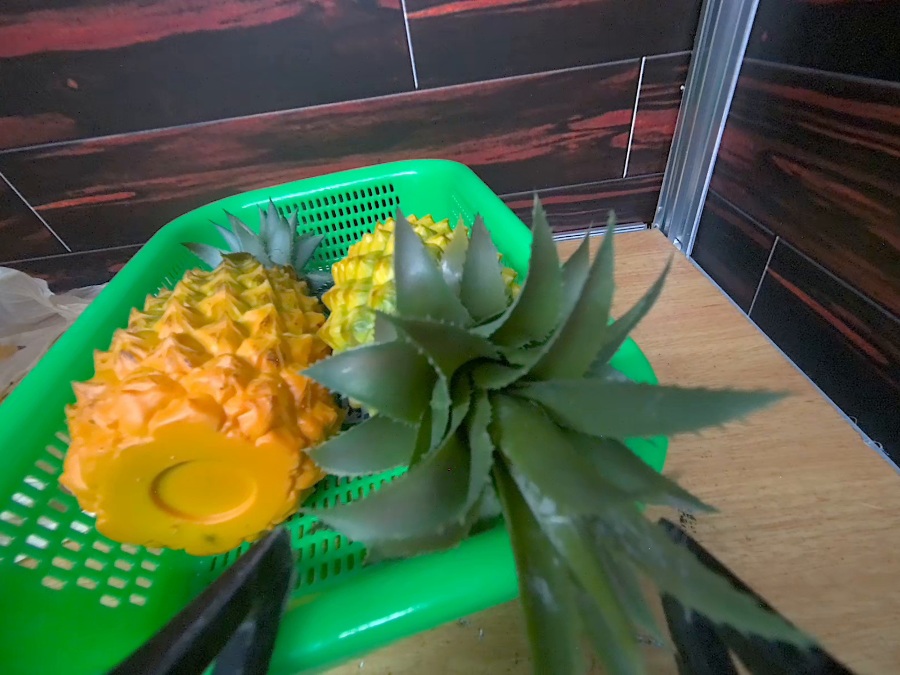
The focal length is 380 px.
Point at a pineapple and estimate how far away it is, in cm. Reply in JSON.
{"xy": [195, 418], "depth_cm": 14.3}
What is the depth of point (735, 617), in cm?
6.8
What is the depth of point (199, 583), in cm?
18.9
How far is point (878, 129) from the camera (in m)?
0.24
